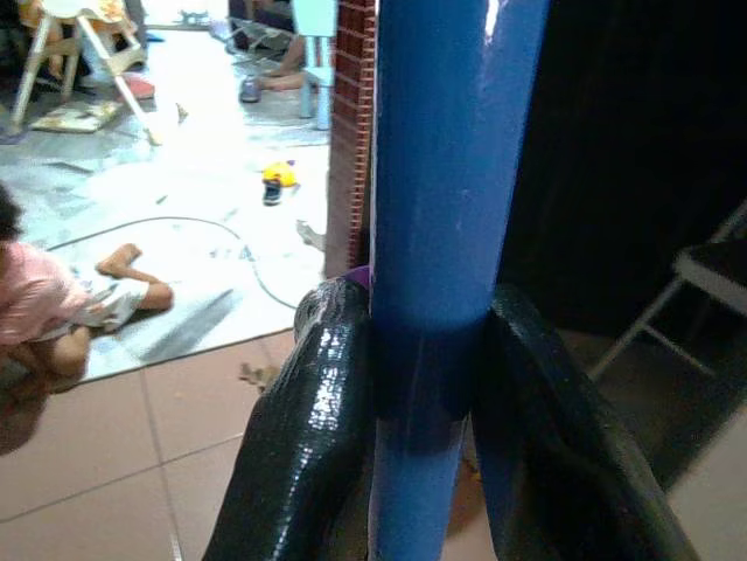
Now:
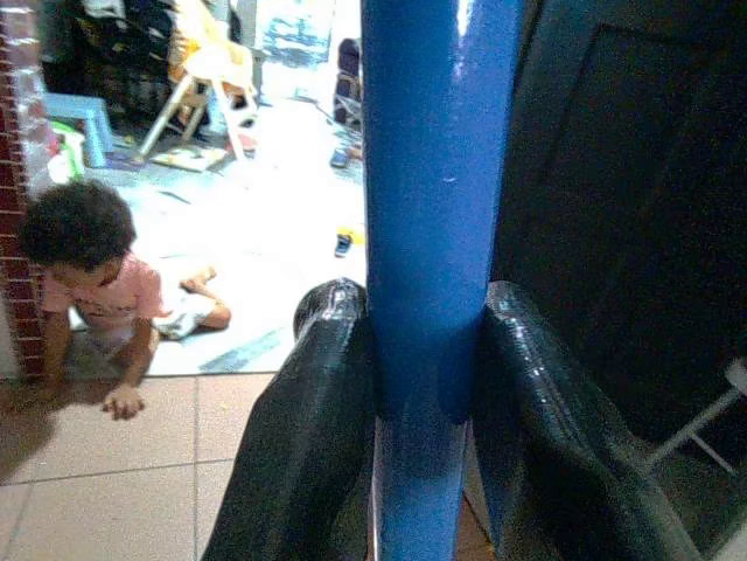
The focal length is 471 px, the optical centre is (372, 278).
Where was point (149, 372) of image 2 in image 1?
[86, 375]
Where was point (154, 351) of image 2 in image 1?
[86, 351]
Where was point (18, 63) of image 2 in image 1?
out of view
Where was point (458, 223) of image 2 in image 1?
moved
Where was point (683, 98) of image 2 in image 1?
out of view
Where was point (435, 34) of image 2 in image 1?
moved
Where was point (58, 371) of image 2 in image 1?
out of view
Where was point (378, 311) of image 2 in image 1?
on the gripper
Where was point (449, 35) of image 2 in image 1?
moved
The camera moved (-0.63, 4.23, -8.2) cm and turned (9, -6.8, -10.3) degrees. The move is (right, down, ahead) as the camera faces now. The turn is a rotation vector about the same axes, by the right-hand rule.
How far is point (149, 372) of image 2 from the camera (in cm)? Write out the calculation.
In image 1: (86, 375)
Lens distortion: small
Without the rotation = (86, 375) rotated by (-9, 6.8, 10.3) degrees = (131, 399)
Parallax in y = 399 - 372 = 27 px
Pixels from centre = 399 - 278 = 121 px
Depth = (focal length * move down - pixels from centre * move ahead) / parallax = (471 * 4.23 - 121 * (-8.2)) / 27 = (1992.33 - (-992.2)) / 27 = 2984.53 / 27 = 110.5 cm
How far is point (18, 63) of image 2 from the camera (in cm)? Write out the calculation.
In image 1: out of view, so can't triangulate
Depth: about 79.1 cm
